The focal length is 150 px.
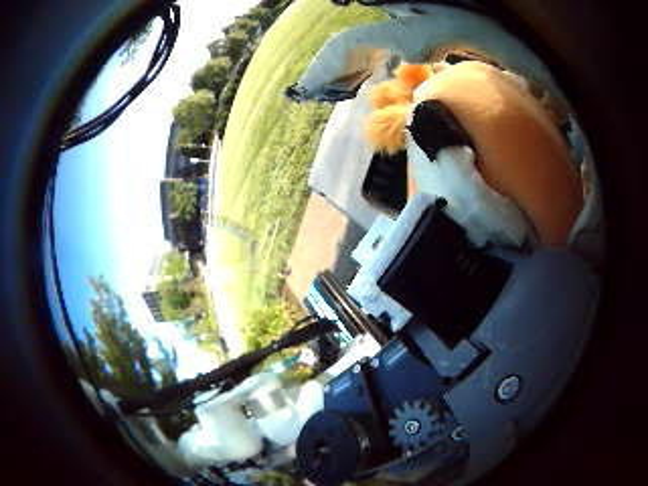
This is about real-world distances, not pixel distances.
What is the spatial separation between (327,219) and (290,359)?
1181 millimetres

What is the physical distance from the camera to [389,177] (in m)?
0.434

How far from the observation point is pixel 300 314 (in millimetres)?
2045

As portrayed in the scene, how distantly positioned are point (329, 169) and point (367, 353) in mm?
717

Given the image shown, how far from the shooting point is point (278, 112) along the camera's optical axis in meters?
2.154

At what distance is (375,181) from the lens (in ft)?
1.333

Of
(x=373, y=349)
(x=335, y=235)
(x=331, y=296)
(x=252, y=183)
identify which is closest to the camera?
(x=373, y=349)

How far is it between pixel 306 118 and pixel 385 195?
182.0 cm

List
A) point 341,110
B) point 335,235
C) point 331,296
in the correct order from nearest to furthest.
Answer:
point 331,296, point 341,110, point 335,235

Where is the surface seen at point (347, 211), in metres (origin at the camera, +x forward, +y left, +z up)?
(0.626, -0.100, 0.113)

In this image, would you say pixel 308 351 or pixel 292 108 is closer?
pixel 308 351

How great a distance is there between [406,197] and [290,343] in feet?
1.560

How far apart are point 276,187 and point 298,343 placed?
7.624 feet

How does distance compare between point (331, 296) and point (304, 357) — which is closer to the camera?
point (331, 296)

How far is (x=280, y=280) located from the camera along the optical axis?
7.880ft

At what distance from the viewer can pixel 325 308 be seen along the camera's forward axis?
0.488 metres

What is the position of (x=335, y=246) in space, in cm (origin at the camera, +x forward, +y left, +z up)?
(144.3, -11.4, -6.6)

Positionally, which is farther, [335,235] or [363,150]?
[335,235]

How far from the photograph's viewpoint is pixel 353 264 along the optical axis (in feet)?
4.266

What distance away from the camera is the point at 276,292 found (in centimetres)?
256.3

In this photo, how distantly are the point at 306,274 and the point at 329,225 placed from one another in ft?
2.333

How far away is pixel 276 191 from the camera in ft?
7.345

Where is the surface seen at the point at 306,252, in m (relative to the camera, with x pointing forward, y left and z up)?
(1.791, 0.189, -0.153)
